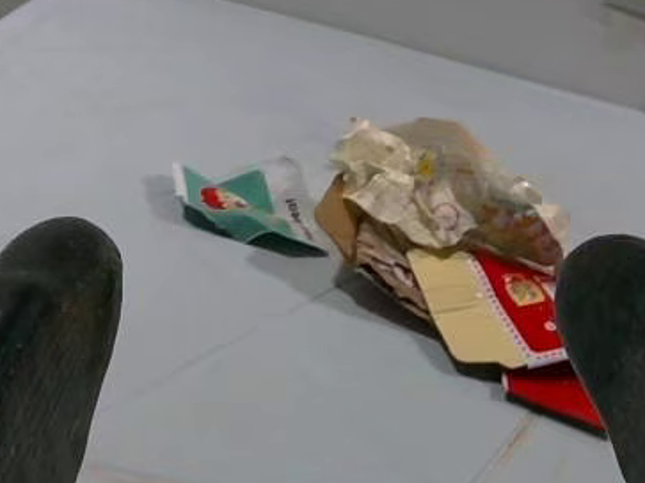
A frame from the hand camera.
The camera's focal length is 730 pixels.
Of the green wrapper at column 242, row 206 and point column 130, row 473, the camera is closer to point column 130, row 473.
From where the picture was taken, point column 361, row 229 is about 14.9 inches away.
The picture puts point column 464, row 47 at a depth of 36.1 inches.
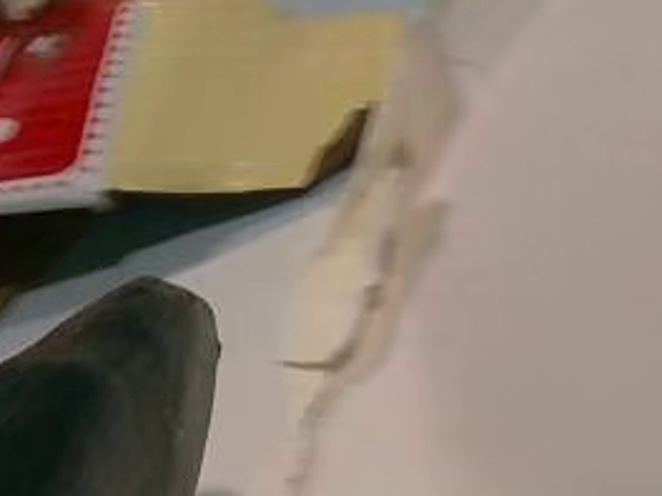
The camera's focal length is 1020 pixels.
Of point column 294, row 259 and point column 106, row 124, the camera is closer to point column 294, row 259.
From where the picture was taken, point column 124, row 26 is about 8.2 inches away.
The picture puts point column 455, row 111 at a depth of 6.0 inches.
